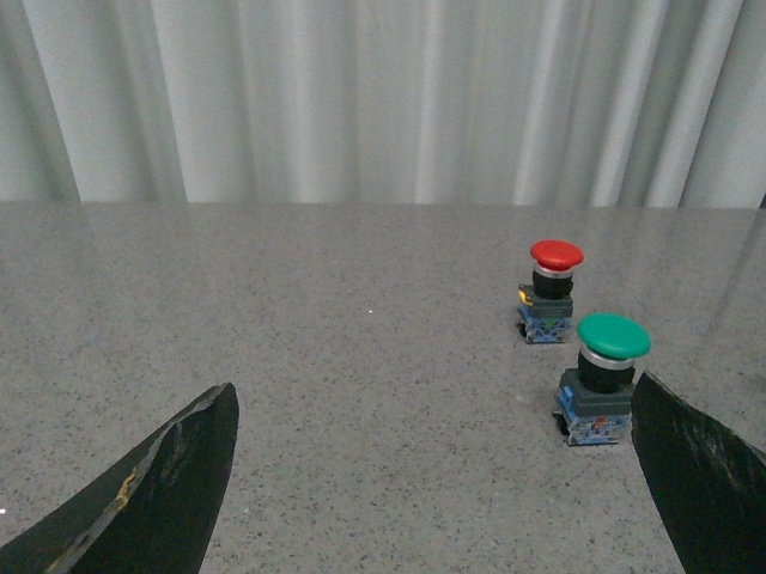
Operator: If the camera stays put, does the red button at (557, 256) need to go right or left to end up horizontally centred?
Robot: left
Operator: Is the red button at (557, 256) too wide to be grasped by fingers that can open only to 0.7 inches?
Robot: yes
